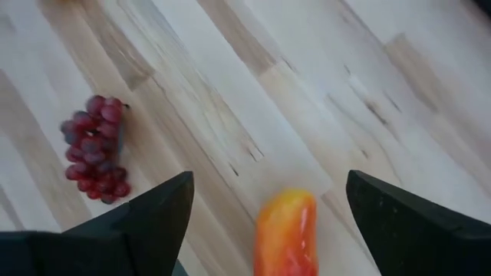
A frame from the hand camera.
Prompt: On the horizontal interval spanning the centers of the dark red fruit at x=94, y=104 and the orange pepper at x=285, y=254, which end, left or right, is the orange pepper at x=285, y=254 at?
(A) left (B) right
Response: B

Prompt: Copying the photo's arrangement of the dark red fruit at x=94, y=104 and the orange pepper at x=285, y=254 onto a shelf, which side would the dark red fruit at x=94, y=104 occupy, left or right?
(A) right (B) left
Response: B

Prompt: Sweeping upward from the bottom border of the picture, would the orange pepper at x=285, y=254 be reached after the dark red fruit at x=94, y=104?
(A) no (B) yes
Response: A

